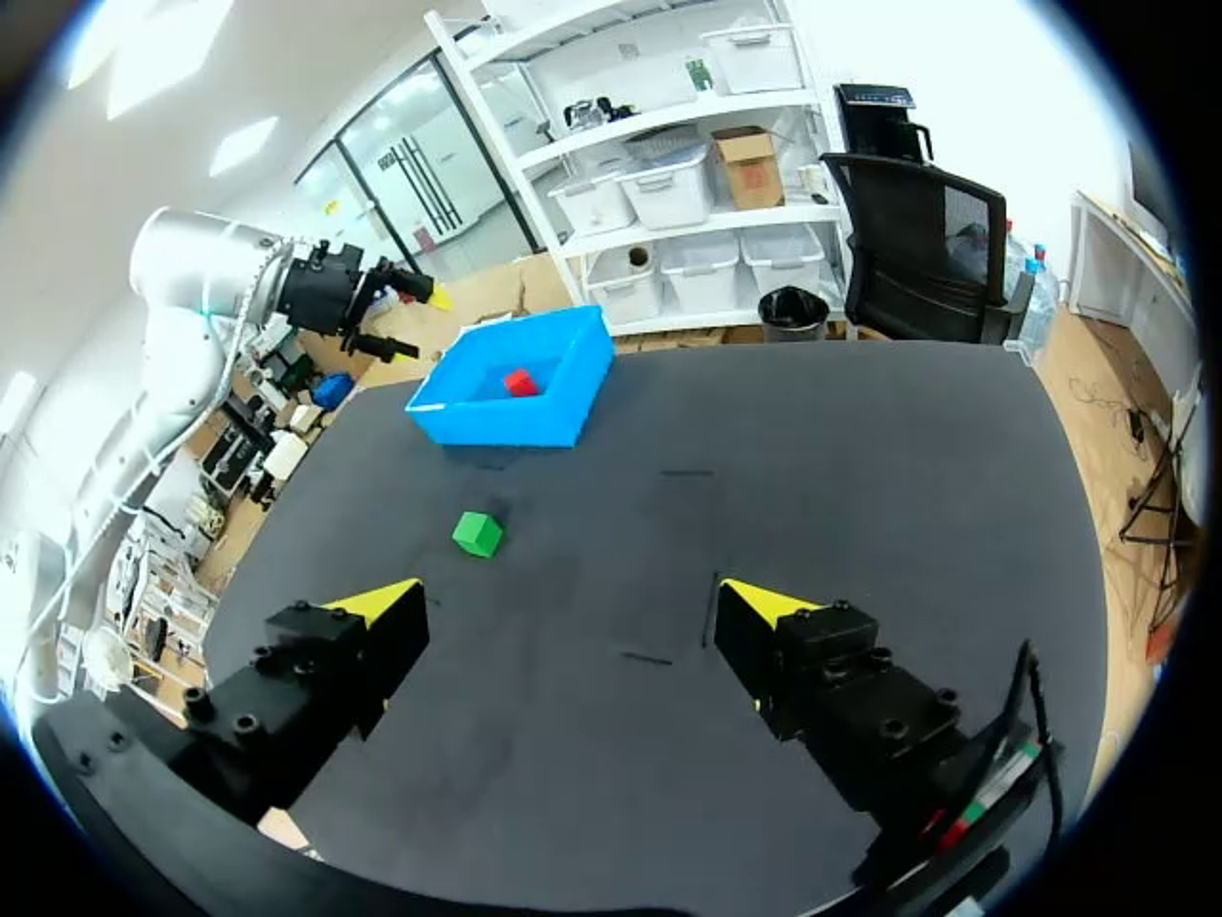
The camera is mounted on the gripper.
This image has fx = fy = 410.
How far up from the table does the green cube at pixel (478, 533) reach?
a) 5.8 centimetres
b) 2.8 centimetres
b
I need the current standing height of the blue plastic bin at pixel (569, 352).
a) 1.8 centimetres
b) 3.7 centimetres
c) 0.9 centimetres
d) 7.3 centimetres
d
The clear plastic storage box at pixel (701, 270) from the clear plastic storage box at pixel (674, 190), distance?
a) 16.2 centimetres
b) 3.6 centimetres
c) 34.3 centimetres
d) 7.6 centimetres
c
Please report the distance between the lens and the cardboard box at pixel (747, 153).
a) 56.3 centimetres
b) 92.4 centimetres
b
